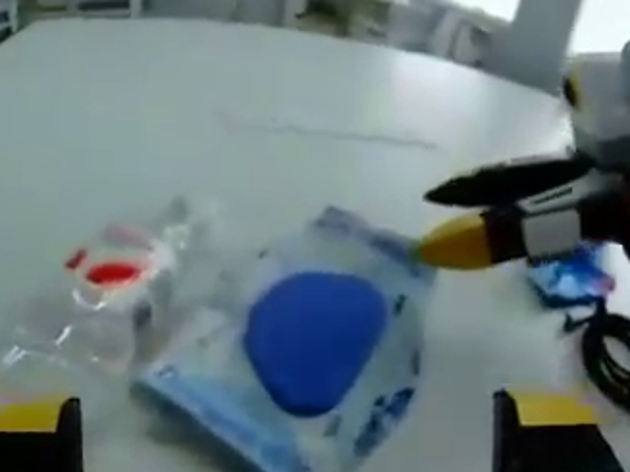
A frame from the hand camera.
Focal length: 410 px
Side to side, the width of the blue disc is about 76 millimetres.
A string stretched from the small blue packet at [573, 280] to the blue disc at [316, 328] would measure 285 millimetres.
